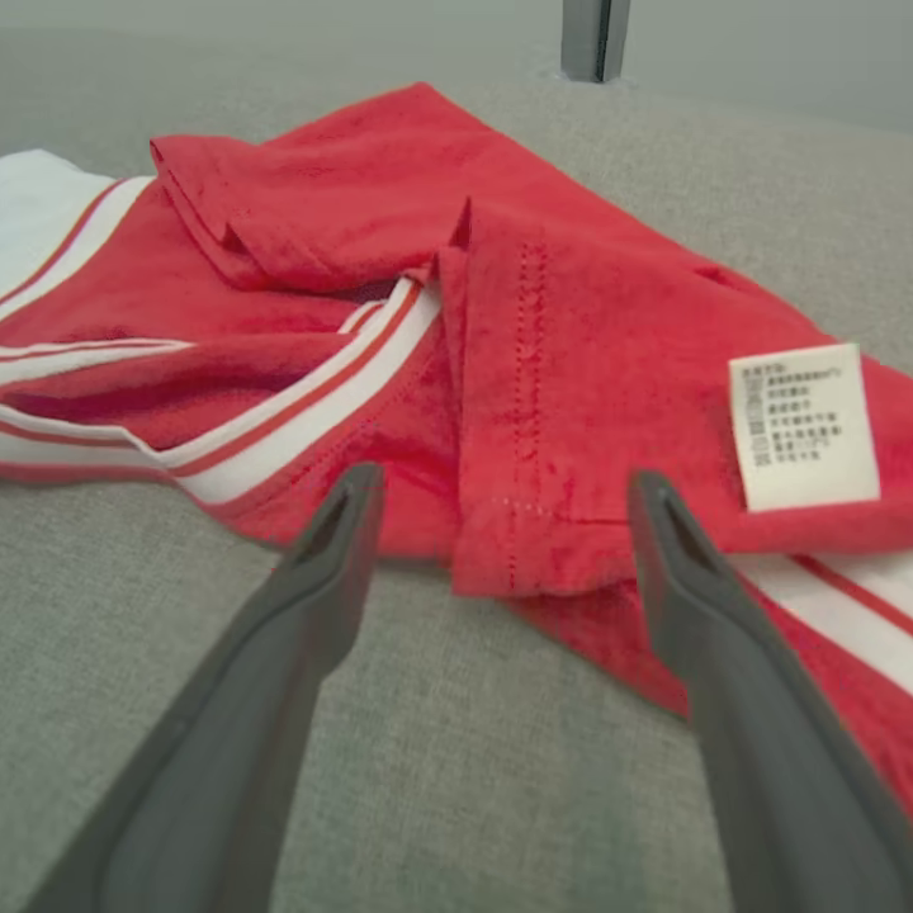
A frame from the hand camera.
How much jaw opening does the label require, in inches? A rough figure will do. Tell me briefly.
It's about 1 inch across.
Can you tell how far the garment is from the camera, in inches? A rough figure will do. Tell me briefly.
The depth is 8 inches.
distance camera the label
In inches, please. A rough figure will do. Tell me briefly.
That's 5 inches.
